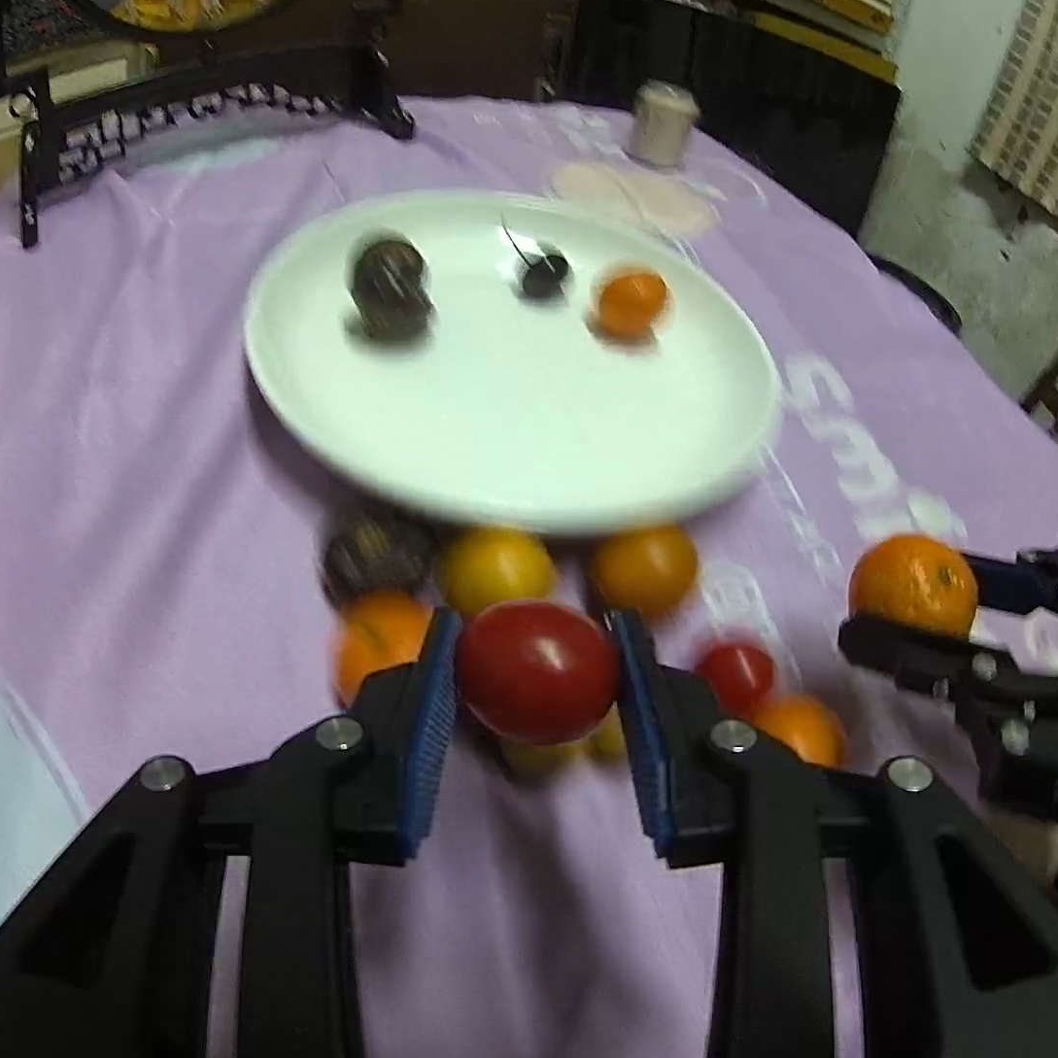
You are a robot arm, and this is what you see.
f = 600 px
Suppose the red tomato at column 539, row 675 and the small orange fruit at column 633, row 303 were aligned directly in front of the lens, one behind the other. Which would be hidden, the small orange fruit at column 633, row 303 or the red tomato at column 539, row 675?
the small orange fruit
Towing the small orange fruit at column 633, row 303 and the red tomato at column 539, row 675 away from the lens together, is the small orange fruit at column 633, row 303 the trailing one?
no
